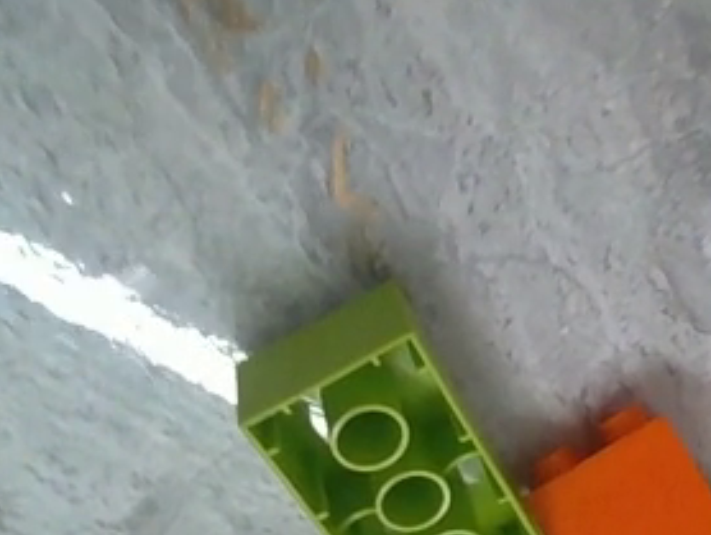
Prompt: what is distance of point (236, 513) to the camera
Roughly is fine. Answer in a sentence.
Response: It's 197 millimeters away.

Prompt: Which is closer: point (60, 508), point (8, 37)? Answer in a sentence.
Response: Point (8, 37) is closest.

Prompt: What's the distance to the lime brick near (402, 490) from the camera position? Roughly is fine. Answer in a sentence.
Response: I'd say 180 millimeters.

Prompt: How far off is point (569, 487) from whoever took this picture? Roughly is fine. Answer in a sentence.
Response: It's roughly 188 millimeters from the lens.

Prompt: Depth to point (533, 334), please. Roughly is fine. Tell me briefly.
Response: Roughly 188 millimeters from the viewpoint.

Prompt: distance camera point (653, 249)
Roughly is fine. Answer in a sentence.
Response: It's 184 millimeters away.

Prompt: Does the gap between the lens and point (185, 344) exceed 87 millimeters? (yes/no)
Response: yes

